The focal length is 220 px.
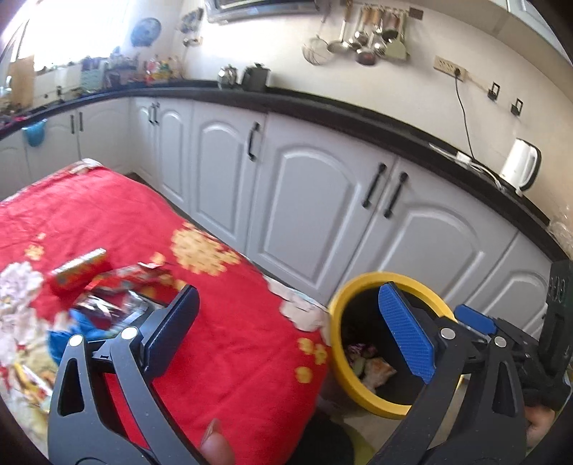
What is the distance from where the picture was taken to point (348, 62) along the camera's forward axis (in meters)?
0.841

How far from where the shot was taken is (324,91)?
0.983m

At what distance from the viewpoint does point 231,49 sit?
1.122 m

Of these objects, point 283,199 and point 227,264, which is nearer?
point 227,264

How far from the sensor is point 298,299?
0.247 metres

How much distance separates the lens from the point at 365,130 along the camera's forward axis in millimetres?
463

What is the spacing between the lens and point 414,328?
72 millimetres

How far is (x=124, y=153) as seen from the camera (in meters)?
1.207

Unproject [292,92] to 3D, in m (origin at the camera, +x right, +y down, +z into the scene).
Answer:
(0.034, -0.756, 1.062)

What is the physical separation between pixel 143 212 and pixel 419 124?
42.56 inches

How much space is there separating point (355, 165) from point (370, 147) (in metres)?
0.063

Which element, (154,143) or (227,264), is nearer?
(227,264)

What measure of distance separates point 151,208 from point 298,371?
0.979ft

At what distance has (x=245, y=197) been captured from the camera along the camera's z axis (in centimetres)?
79.3

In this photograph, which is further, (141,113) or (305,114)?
(141,113)

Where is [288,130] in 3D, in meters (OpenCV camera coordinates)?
(0.005, -0.281, 0.591)

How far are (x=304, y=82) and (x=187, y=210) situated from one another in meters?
0.937

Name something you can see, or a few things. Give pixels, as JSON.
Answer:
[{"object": "yellow-rimmed bin", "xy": [335, 343]}]
